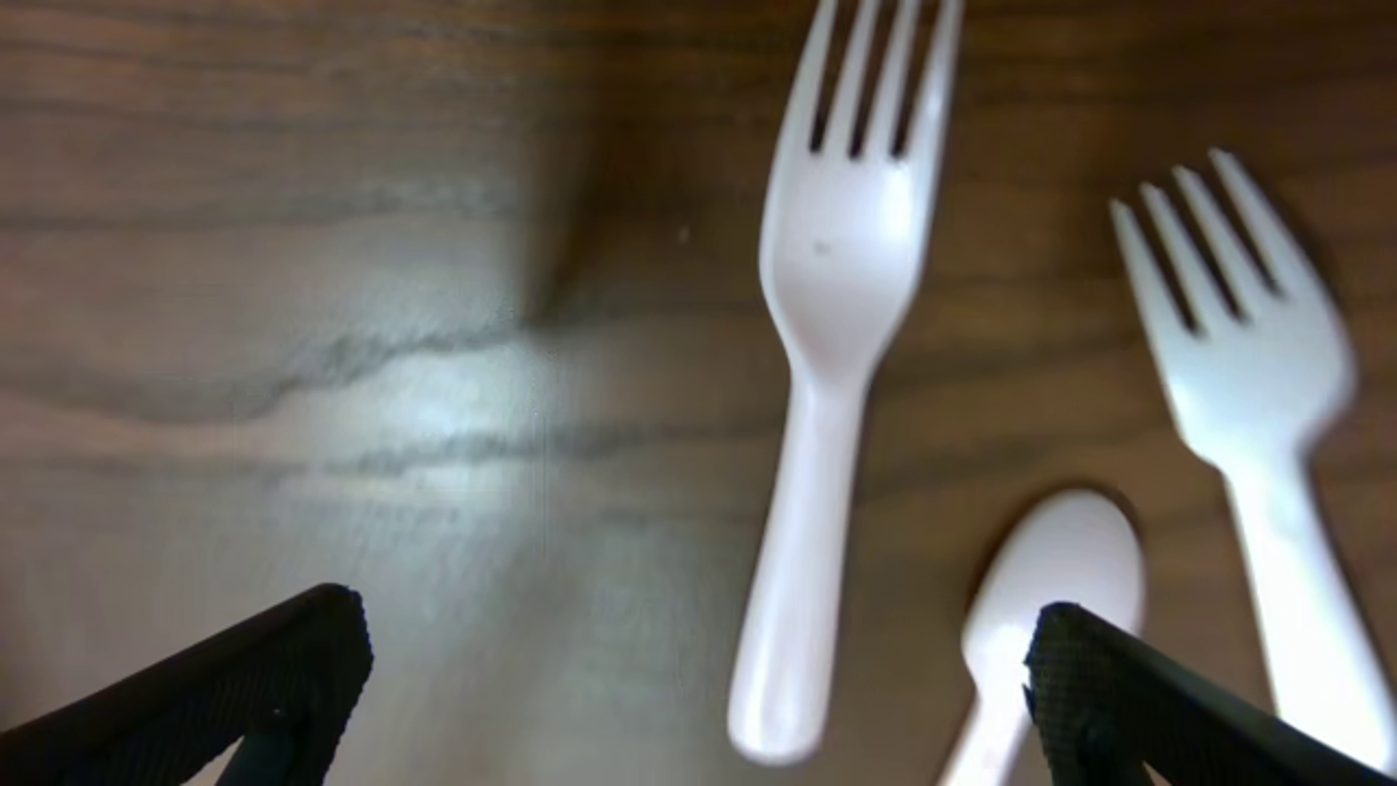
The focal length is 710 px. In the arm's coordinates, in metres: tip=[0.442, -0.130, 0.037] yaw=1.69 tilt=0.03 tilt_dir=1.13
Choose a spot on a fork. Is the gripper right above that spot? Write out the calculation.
Fork: at (1258, 374)
Going straight down, the gripper lands at: (686, 463)
Offset right in the picture ≈ 0.098 m
Offset up in the picture ≈ 0.023 m
Picture right, in the arm's axes = (cos(yaw), sin(yaw)) = (cos(1.69), sin(1.69)) = (-0.119, 0.993)
Picture up, in the arm's axes = (-sin(yaw), cos(yaw)) = (-0.993, -0.119)
Move = offset right × picture right + offset up × picture up = 0.098 × (-0.119, 0.993) + 0.023 × (-0.993, -0.119) = (-0.035, 0.095) m
Target = tip + move = (0.442, -0.130) + (-0.035, 0.095) = (0.407, -0.035) m
Length of the move = √((-0.035)² + 0.095²) = 0.101 m
Lined up (within 0.02 m)? 0.101 ≥ 0.02, so no
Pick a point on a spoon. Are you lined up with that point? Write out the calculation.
Spoon: at (1070, 560)
Going straight down, the gripper lands at: (686, 463)
Offset right in the picture ≈ 0.078 m
Offset up in the picture ≈ -0.019 m
Picture right, in the arm's axes = (cos(yaw), sin(yaw)) = (cos(1.69), sin(1.69)) = (-0.119, 0.993)
Picture up, in the arm's axes = (-sin(yaw), cos(yaw)) = (-0.993, -0.119)
Move = offset right × picture right + offset up × picture up = 0.078 × (-0.119, 0.993) + (-0.019) × (-0.993, -0.119) = (0.010, 0.080) m
Target = tip + move = (0.442, -0.130) + (0.010, 0.080) = (0.452, -0.050) m
Length of the move = √(0.010² + 0.080²) = 0.081 m
Lined up (within 0.02 m)? 0.081 ≥ 0.02, so no
